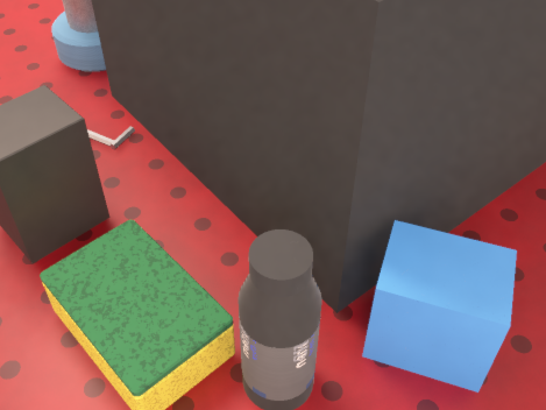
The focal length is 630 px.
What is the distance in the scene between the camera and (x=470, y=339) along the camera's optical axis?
1.119ft

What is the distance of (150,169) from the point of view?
0.501m

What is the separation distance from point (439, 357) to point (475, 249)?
6.4cm

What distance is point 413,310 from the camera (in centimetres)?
34.0

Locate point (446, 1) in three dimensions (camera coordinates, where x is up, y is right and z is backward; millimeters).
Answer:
(91, 78, -281)

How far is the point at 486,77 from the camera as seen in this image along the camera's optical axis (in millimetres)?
351

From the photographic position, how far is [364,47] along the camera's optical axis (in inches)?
10.56

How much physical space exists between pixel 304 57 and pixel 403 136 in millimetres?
68

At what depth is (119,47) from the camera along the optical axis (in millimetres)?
497

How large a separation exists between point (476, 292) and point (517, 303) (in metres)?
0.096

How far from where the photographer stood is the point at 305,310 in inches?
11.92

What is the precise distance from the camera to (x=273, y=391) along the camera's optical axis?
1.133 ft

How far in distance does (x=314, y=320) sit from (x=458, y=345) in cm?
9.1

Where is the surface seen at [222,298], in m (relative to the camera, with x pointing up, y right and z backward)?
(-0.062, -0.033, -0.416)

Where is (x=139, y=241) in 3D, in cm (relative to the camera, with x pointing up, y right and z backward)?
(-2.3, -8.6, -39.9)

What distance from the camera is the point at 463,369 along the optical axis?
362 mm

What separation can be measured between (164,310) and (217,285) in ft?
0.212
